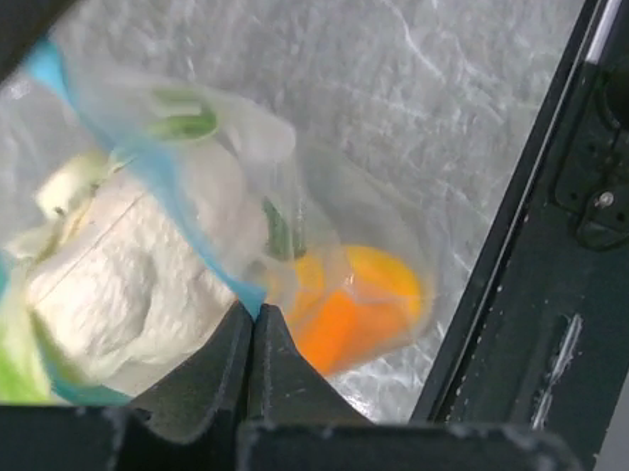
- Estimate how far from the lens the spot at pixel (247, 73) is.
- 0.428 meters
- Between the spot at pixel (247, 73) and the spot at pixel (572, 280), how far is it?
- 0.295 meters
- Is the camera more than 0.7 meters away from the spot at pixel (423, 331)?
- no
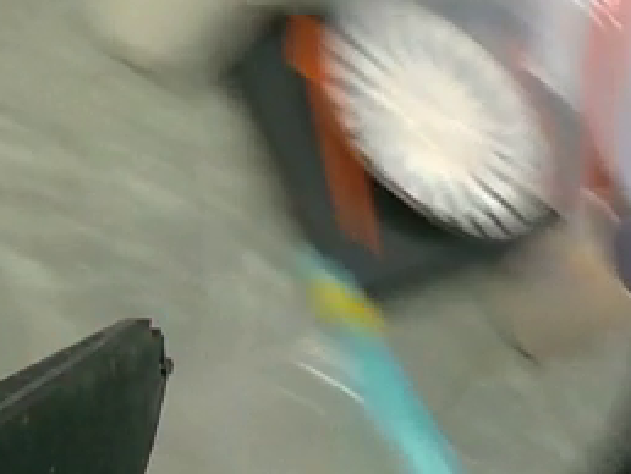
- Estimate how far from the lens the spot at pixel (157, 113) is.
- 0.648 meters
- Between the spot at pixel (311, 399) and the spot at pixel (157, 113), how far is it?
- 0.211 meters
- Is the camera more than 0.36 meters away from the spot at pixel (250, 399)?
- yes
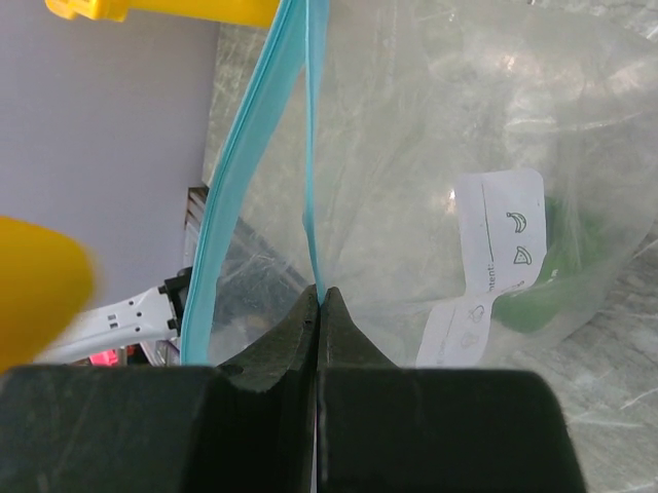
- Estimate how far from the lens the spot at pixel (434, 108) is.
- 0.372 meters
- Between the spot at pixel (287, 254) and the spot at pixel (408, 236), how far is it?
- 0.222 meters
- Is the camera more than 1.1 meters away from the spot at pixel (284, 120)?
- no
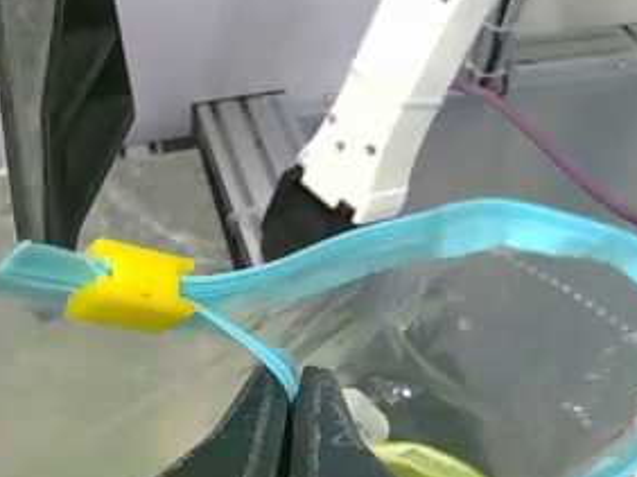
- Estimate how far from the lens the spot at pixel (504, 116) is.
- 0.901 meters
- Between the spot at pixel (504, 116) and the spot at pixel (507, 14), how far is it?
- 0.101 meters
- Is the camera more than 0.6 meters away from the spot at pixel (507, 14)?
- yes
